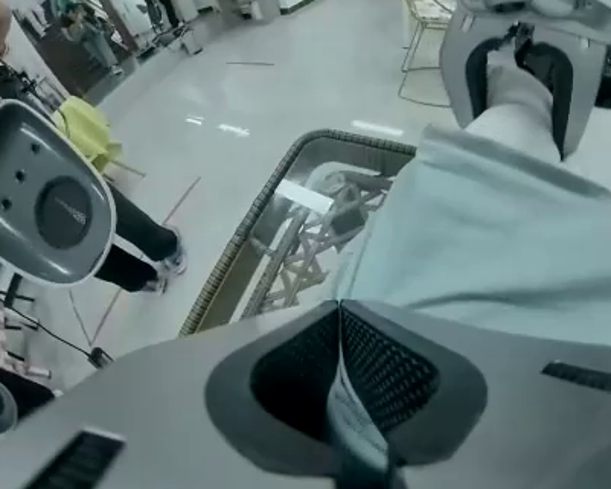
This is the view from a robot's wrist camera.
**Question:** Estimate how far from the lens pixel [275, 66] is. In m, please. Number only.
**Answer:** 1.61

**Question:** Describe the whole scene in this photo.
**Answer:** A gripper's grey housing fills the bottom of the view, with pale blue-green cloth to the right and a glass-topped table with a woven-looking rim in the middle. A person in dark trousers stands at the left, near something bright yellow-green. Behind them is a shiny, pale floor with thin red lines, and a metal-legged chair stands near the top.

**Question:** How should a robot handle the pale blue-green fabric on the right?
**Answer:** Grasp a fold of it gently and lift slowly so it doesn't snag on anything nearby.

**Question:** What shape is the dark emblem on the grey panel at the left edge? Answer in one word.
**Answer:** Round

